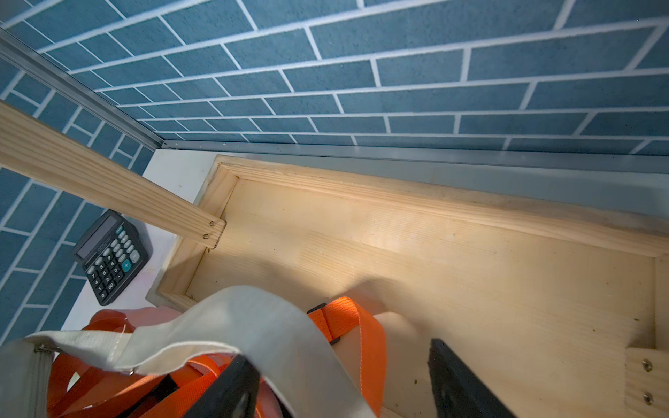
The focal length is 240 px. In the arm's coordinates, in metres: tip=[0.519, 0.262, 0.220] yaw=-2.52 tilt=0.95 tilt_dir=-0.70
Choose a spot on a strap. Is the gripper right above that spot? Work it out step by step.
Strap: pixel (342, 314)
Spot straight below the gripper: (396, 342)
Offset right in the picture ≈ -0.052 m
Offset up in the picture ≈ 0.025 m
Picture right, in the arm's axes = (cos(yaw), sin(yaw)) = (cos(-2.52), sin(-2.52)) = (-0.813, -0.582)
Picture up, in the arm's axes = (-sin(yaw), cos(yaw)) = (0.582, -0.813)
Move = offset right × picture right + offset up × picture up = -0.052 × (-0.813, -0.582) + 0.025 × (0.582, -0.813) = (0.057, 0.010) m
Target = tip + move = (0.519, 0.262) + (0.057, 0.010) = (0.576, 0.272) m
Distance to move = √(0.057² + 0.010²) = 0.058 m
Lined up (within 0.02 m)? 0.058 ≥ 0.02, so no
